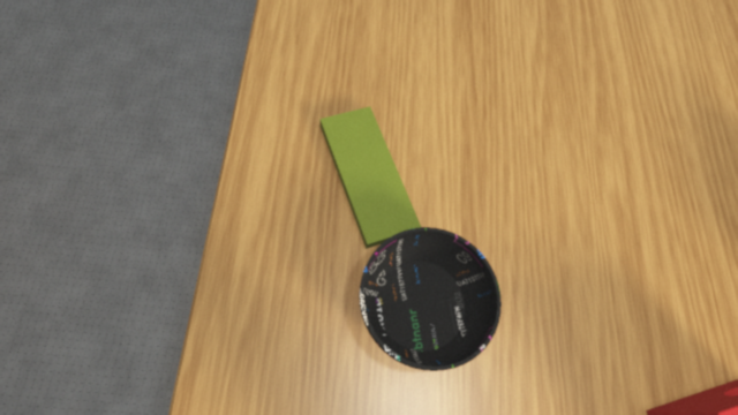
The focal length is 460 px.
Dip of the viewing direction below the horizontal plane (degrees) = 67
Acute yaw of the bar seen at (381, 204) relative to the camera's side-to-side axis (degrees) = 70
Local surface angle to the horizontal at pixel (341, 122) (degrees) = 0
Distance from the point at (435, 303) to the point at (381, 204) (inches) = 2.5
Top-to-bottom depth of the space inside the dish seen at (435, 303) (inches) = 1.0
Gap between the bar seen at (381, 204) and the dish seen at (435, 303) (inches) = 0.3
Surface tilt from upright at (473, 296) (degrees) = 33
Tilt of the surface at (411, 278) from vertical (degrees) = 90
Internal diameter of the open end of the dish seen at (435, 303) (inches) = 2.7
